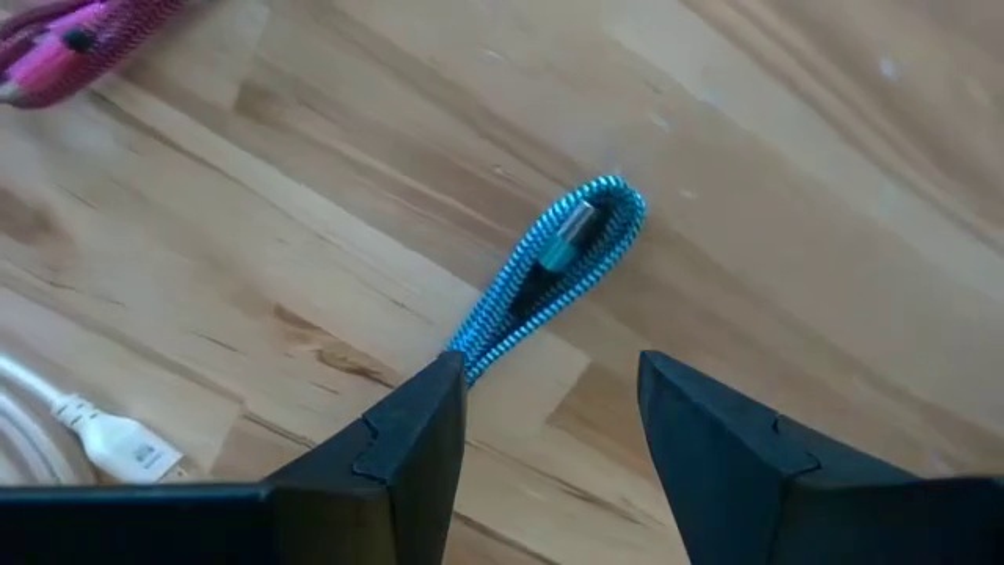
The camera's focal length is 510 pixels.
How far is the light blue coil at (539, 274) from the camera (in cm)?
16.3
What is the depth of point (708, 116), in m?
0.152
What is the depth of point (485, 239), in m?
0.171
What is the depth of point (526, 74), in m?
0.153
